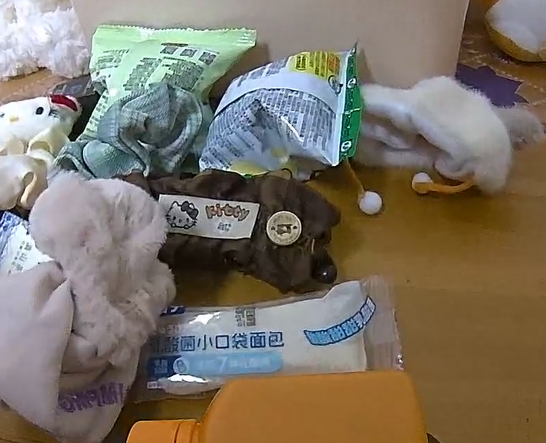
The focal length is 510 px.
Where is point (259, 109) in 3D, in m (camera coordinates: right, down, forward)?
(-0.007, -0.059, 0.271)

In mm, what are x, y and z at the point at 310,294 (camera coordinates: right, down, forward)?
(16, 31, 223)

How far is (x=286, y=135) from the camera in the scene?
264mm

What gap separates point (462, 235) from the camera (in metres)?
0.270

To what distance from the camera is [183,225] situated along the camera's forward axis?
24.5 cm

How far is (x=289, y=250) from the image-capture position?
0.752ft

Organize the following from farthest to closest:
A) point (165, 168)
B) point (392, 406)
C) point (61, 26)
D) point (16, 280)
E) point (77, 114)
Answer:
1. point (61, 26)
2. point (77, 114)
3. point (165, 168)
4. point (16, 280)
5. point (392, 406)

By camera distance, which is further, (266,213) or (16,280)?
(266,213)

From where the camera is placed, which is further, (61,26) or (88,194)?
(61,26)

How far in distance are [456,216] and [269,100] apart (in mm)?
119

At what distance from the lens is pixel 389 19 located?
0.997ft

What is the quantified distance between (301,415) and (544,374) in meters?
0.151

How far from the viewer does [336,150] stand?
25.9cm

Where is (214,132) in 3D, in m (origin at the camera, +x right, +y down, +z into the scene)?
(-0.031, -0.049, 0.285)

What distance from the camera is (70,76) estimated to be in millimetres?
460

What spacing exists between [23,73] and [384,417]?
522mm

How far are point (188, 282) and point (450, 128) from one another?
158mm

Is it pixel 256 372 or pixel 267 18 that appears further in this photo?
pixel 267 18

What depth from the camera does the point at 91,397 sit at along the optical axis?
0.182 meters

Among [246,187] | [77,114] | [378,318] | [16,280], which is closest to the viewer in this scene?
[16,280]

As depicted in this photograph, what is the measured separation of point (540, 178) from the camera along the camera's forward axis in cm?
30.5

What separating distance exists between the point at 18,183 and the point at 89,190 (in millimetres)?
110

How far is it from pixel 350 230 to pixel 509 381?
114mm
